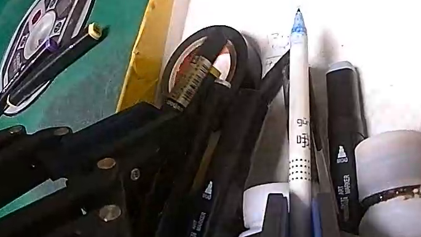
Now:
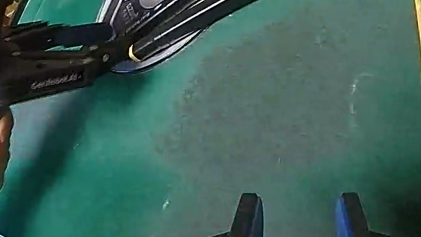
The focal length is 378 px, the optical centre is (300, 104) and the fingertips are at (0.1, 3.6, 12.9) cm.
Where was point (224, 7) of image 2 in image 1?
[60, 63]
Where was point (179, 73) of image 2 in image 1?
[34, 118]
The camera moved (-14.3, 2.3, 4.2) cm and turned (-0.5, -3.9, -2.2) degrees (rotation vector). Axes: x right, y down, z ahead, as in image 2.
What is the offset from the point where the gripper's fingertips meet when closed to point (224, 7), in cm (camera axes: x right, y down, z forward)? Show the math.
In image 1: (60, 63)
Lens distortion: too large to triangulate
Depth ≈ 26.9 cm
Right of the camera ≈ -5.6 cm
Down from the camera ≈ -7.1 cm
From the fingertips = (right, down, depth) − fingertips = (-5.6, -7.1, 26.9) − (0.1, 3.6, 12.9) = (-5.7, -10.7, 14.0) cm
Is that point where the fingertips would close? no
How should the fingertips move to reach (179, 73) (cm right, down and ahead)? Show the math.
In image 1: (34, 118)
Lens distortion: too large to triangulate
Depth ≈ 27.0 cm
Right of the camera ≈ -9.0 cm
Down from the camera ≈ -2.3 cm
From the fingertips = (right, down, depth) − fingertips = (-9.0, -2.3, 27.0) − (0.1, 3.6, 12.9) = (-9.1, -5.9, 14.1) cm
Is that point where the fingertips would close? no
